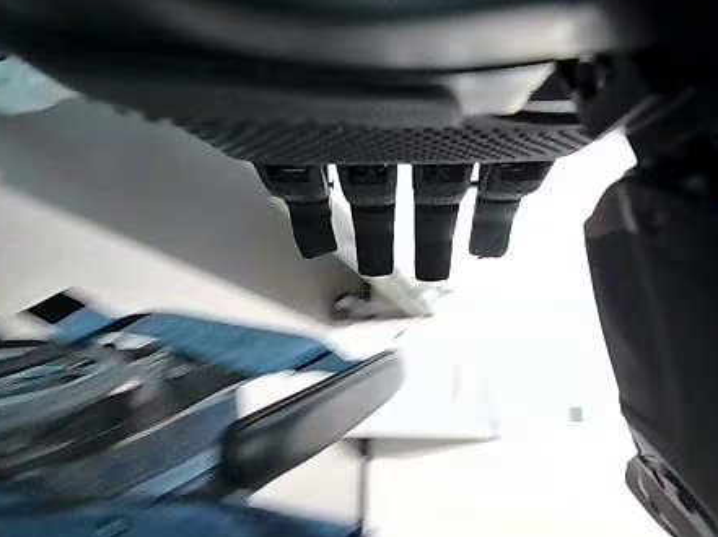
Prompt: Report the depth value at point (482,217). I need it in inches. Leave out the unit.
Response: 6

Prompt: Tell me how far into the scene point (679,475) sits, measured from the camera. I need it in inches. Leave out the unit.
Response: 3

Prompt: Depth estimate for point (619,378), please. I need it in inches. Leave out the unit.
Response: 3

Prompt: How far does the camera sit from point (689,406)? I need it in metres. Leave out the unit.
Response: 0.06

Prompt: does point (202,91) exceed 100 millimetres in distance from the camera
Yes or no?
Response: no

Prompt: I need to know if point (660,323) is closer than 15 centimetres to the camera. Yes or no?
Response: yes

